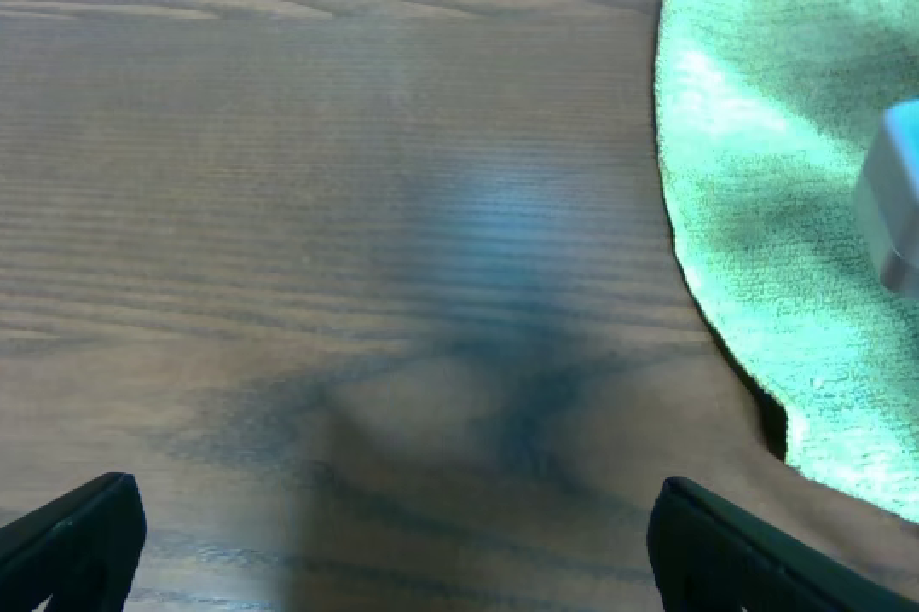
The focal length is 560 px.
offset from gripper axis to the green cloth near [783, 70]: right 18.6 cm; up 5.9 cm
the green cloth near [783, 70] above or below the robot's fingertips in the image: above
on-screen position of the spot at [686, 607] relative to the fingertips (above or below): below
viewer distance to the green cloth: 25.9 cm
